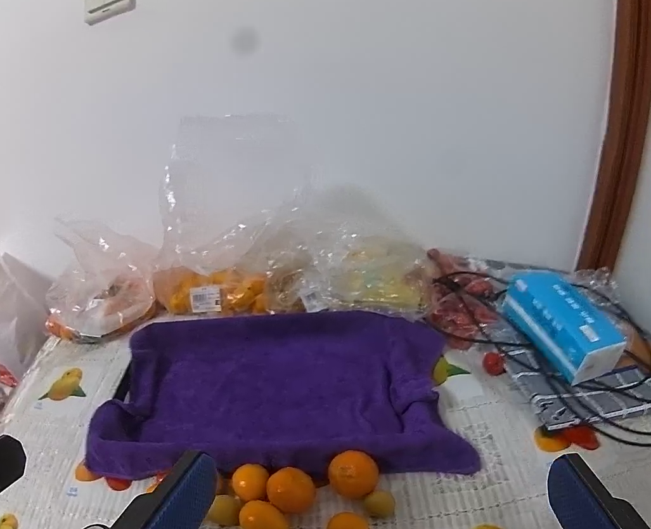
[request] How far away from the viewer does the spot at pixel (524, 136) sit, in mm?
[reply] 536 millimeters
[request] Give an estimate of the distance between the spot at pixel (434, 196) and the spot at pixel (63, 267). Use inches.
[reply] 27.3 inches
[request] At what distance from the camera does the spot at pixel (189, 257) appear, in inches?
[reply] 14.9 inches
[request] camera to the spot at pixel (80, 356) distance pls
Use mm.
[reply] 490 millimeters
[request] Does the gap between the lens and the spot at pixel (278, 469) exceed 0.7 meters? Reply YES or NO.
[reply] NO
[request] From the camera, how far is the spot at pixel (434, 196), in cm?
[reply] 59.3 centimeters
